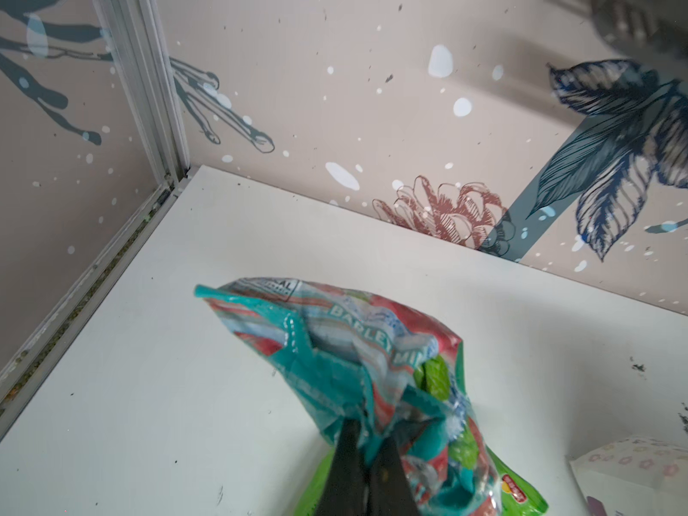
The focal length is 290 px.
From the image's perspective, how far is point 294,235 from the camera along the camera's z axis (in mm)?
447

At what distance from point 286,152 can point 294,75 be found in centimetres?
11.0

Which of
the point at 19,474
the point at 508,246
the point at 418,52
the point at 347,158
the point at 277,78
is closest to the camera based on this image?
the point at 19,474

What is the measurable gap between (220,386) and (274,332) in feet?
0.879

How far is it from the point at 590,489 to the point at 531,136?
406 mm

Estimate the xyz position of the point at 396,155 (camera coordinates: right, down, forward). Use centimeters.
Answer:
(8.0, -14.5, 43.1)

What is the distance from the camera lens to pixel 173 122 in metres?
0.441

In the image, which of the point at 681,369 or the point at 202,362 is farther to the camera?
the point at 681,369

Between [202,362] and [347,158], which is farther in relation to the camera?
[347,158]

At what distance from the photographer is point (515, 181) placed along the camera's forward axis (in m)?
0.430

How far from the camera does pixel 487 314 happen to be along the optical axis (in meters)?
0.447

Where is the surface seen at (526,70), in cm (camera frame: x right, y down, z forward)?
(21.6, -20.7, 32.4)

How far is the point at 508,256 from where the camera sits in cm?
54.0

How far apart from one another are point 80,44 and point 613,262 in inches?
32.60

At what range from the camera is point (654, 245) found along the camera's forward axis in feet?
1.539

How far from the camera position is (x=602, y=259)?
1.677 ft

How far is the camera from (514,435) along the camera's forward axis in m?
0.356

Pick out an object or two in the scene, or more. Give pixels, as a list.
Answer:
- teal snack packet (335, 339)
